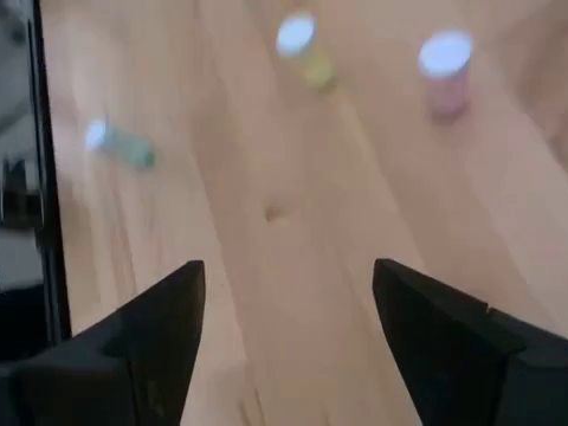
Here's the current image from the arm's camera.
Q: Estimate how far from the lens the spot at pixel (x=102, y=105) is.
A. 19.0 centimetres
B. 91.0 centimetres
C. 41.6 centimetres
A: C.
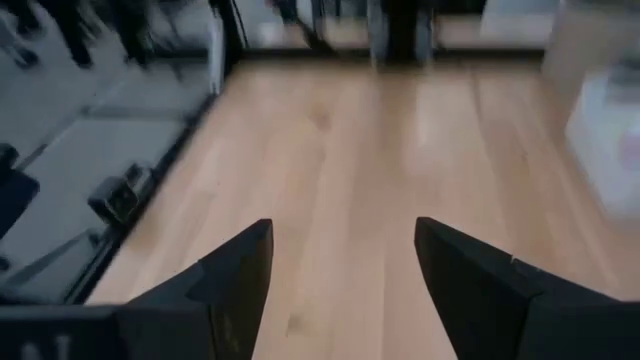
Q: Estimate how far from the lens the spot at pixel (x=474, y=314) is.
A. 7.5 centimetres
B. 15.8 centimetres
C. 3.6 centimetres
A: A.
